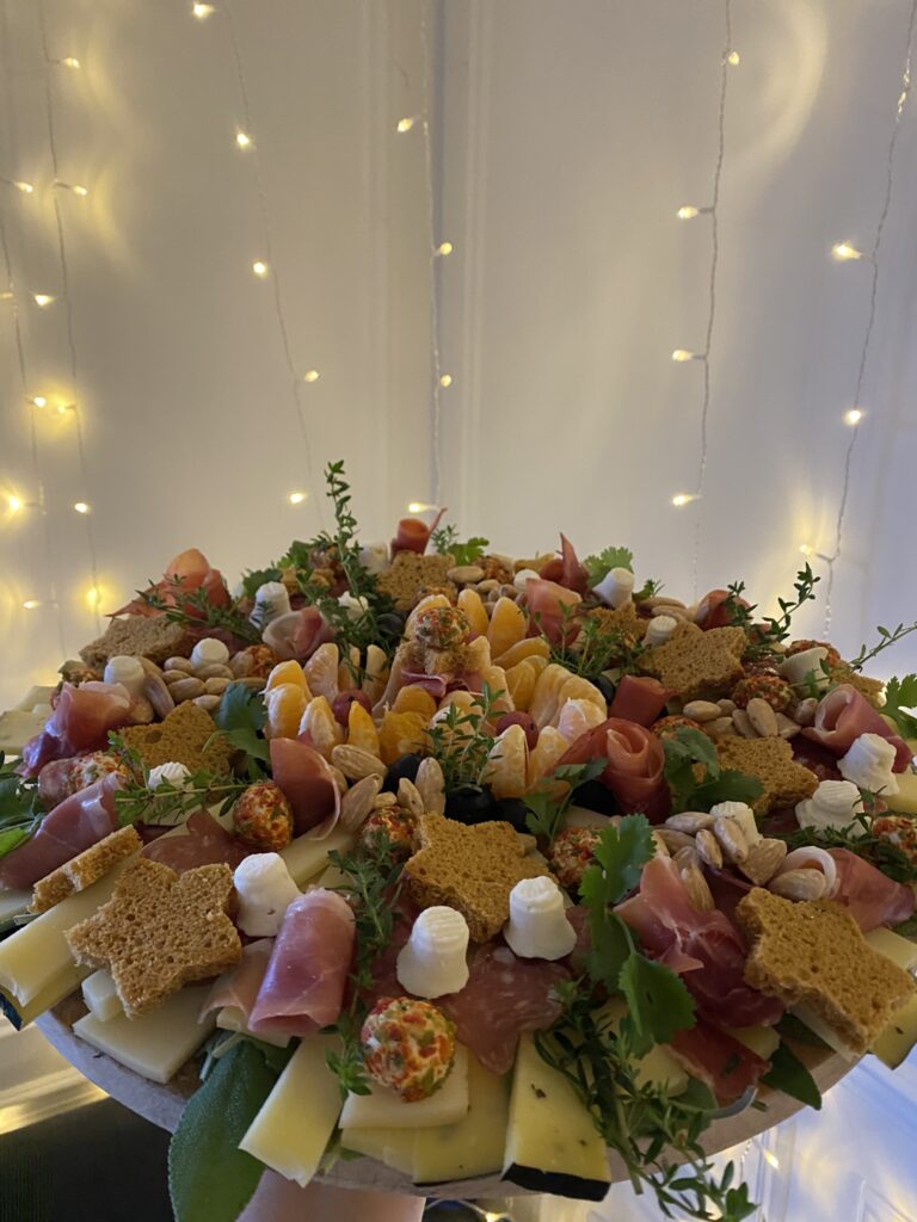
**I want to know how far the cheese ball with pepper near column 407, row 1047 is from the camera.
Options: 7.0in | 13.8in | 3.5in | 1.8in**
13.8in

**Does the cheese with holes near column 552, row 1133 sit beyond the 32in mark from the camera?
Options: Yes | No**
No

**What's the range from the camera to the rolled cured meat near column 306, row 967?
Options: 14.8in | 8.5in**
14.8in

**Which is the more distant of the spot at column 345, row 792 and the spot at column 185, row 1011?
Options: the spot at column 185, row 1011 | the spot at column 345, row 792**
the spot at column 345, row 792

